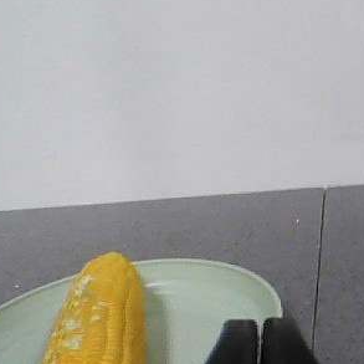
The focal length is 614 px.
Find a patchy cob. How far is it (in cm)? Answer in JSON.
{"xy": [93, 343], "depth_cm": 30.8}
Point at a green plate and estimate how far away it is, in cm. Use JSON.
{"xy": [200, 306], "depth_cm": 38.1}
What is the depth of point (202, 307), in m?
0.380
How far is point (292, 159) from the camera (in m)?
0.657
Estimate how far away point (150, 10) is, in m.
0.629
